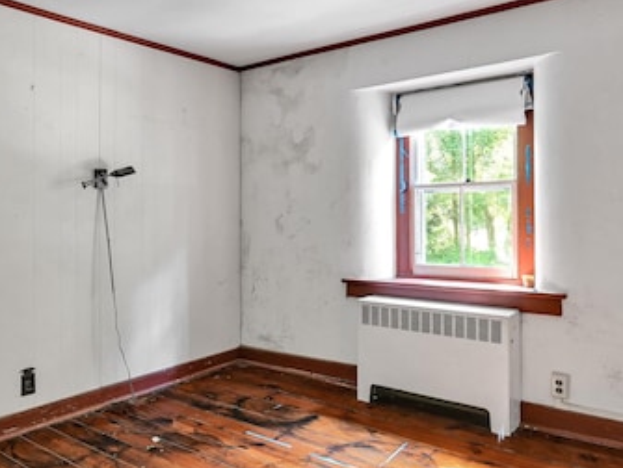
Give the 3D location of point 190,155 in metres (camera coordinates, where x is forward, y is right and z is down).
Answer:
(4.05, -0.93, -0.61)

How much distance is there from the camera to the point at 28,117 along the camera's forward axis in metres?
3.02

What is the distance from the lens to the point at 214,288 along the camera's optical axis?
4.28 meters

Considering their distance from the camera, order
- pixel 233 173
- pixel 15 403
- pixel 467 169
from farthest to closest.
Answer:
pixel 233 173
pixel 467 169
pixel 15 403

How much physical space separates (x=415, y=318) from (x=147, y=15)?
2480mm

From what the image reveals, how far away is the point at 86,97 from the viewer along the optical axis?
131 inches

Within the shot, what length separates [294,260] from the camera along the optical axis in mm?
4193

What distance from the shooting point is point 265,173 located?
435cm

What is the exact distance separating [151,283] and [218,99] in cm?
157

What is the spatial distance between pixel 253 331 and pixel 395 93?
7.12 feet

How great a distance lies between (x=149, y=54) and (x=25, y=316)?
1.94 m

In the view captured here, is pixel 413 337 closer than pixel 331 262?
Yes

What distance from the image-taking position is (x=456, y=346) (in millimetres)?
3227

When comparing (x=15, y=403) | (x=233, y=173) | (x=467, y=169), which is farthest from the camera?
(x=233, y=173)

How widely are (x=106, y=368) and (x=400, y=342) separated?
188cm

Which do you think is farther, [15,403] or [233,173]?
[233,173]

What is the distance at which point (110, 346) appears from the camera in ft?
11.5

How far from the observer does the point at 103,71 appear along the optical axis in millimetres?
3411

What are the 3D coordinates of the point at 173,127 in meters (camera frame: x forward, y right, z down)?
(3.91, -1.02, -0.80)

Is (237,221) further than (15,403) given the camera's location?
Yes

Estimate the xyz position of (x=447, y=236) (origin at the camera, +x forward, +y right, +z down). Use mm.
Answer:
(3828, 933, 11)

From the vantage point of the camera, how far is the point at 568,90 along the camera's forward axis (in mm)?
3066

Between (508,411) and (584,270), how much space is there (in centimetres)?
87
